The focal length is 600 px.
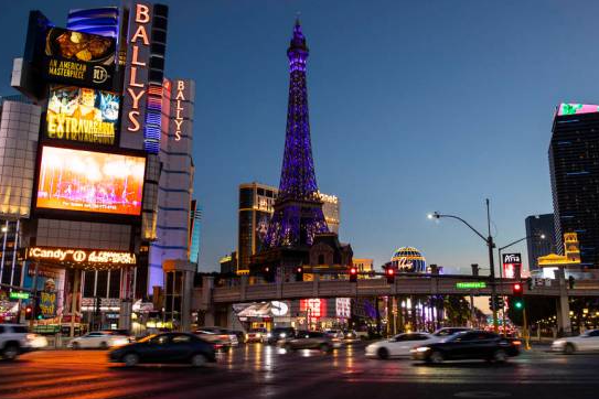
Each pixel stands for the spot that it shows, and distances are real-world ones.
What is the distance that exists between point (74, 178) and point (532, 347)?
160ft

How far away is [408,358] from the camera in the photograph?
29.7 metres

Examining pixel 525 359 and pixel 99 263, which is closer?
pixel 525 359

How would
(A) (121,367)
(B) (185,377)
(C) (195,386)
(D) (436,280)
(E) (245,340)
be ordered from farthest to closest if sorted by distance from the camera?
(D) (436,280)
(E) (245,340)
(A) (121,367)
(B) (185,377)
(C) (195,386)

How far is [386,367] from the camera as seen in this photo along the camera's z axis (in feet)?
74.4

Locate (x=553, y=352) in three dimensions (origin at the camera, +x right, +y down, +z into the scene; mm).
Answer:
(14347, 8639, 33510)

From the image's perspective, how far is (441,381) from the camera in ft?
52.6

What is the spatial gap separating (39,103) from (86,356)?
5291 cm

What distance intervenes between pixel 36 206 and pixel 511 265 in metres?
47.8

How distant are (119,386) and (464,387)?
8787mm

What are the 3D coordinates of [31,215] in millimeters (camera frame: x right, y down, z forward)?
(-29696, 1773, 66682)

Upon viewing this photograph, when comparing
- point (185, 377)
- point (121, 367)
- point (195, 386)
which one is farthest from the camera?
point (121, 367)

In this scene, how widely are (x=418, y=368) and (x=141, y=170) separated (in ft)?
171

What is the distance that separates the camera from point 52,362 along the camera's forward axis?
26.1 meters

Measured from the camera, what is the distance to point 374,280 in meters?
79.4

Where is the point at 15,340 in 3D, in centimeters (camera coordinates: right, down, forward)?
(-1312, 651, 2793)

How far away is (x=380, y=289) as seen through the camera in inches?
3081

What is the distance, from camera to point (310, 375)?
19.1m

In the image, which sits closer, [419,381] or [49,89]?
[419,381]

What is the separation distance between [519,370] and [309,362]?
10112mm

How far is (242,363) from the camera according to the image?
26.4 meters

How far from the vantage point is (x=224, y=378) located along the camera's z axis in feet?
60.3

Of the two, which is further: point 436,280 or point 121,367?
point 436,280
